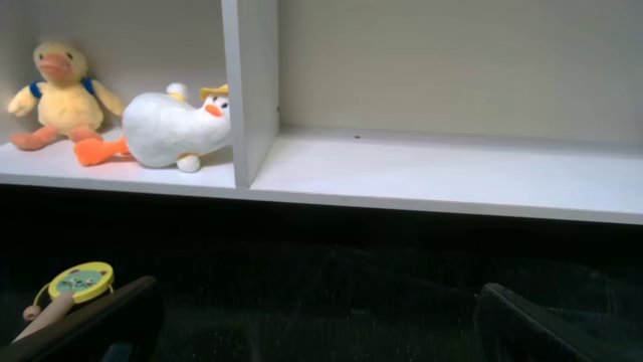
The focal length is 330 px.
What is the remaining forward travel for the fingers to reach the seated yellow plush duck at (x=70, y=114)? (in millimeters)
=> 296
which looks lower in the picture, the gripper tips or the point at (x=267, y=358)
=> the point at (x=267, y=358)
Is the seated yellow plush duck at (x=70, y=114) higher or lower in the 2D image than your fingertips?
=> higher
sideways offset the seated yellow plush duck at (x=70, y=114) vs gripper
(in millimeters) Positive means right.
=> -297
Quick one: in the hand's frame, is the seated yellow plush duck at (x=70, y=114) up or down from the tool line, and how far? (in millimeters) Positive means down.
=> 35
